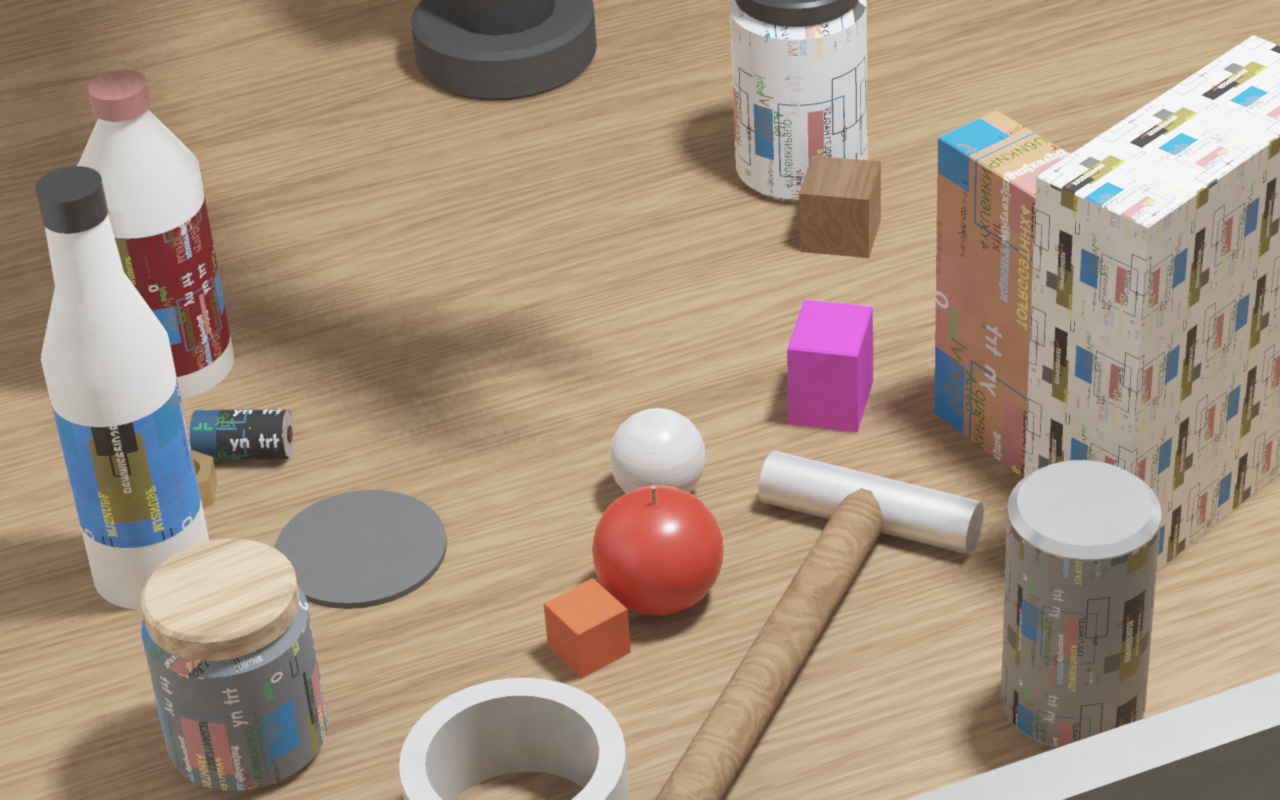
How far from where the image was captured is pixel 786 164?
5.148ft

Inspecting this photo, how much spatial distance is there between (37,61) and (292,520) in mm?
532

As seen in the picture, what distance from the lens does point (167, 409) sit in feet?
4.21

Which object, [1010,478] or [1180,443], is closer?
[1180,443]

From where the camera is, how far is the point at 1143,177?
1199 mm

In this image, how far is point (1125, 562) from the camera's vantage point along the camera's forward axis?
1154mm

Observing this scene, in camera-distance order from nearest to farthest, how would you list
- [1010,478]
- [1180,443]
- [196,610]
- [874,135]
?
[196,610] → [1180,443] → [1010,478] → [874,135]

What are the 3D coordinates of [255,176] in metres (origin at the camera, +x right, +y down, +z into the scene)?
(-0.234, -0.136, 1.647)

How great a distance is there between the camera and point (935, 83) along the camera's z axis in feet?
5.54

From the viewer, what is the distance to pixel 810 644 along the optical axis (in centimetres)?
126.9

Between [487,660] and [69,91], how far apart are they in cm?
62.5

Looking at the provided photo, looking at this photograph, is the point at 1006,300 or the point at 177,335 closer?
the point at 1006,300

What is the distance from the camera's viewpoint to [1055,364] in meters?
1.26

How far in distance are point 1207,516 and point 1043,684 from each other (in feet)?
0.58

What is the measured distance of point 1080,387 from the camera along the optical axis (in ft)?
4.10

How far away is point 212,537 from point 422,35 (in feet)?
1.48

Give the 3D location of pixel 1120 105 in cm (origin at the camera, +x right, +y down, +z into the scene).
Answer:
(29.4, -18.0, 165.5)
